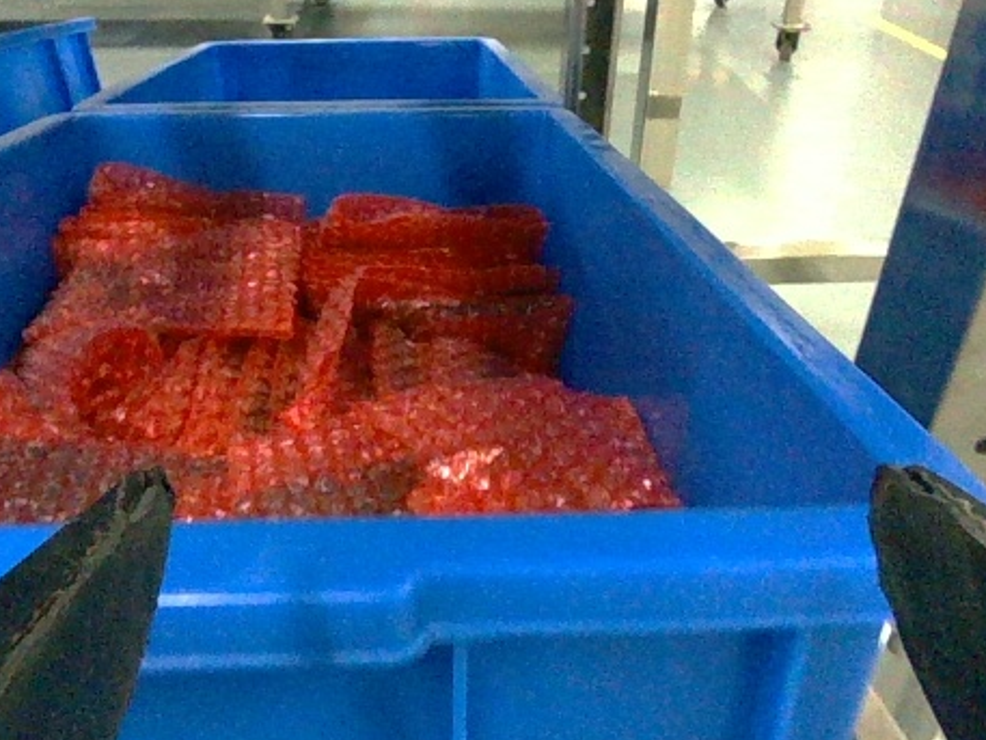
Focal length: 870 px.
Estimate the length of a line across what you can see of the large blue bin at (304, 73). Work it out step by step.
Physical size ~ 34.5 cm
Edges: (152, 73), (529, 73)
Size in the image = 529 - 152 = 377 px
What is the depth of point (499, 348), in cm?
50.6
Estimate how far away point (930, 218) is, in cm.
28.0
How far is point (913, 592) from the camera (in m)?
0.093
